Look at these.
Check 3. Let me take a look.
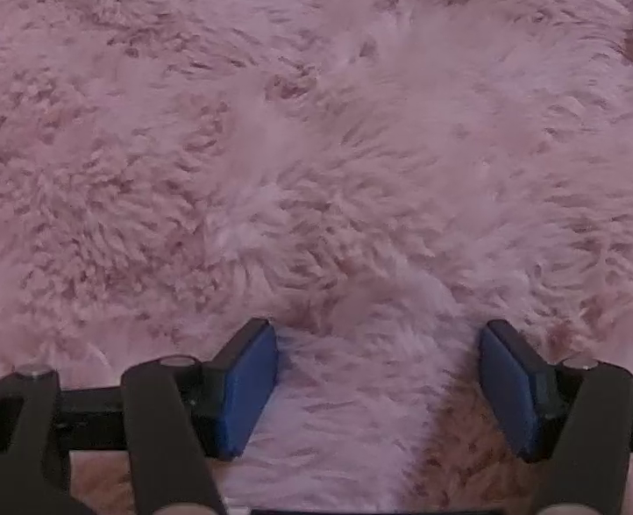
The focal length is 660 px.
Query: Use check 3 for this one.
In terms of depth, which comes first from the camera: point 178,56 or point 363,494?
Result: point 363,494
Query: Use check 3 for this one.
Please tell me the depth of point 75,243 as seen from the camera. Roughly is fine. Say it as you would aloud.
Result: one hundred seventy-seven millimetres
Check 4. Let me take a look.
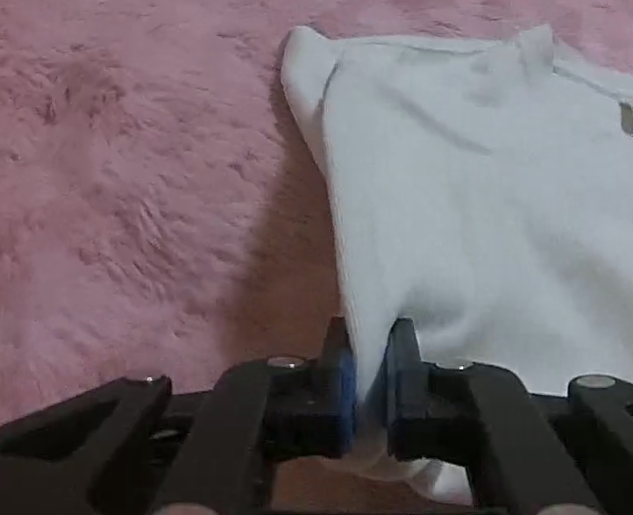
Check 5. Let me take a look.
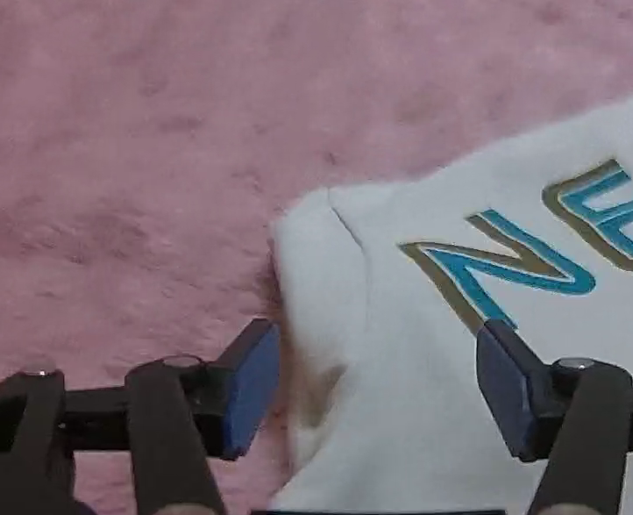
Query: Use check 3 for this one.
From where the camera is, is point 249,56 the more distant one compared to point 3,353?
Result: yes
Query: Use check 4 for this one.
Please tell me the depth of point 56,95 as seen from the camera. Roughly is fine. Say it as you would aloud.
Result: two hundred eighty-five millimetres
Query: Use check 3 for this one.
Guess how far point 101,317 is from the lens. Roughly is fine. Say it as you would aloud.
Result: one hundred sixty-six millimetres
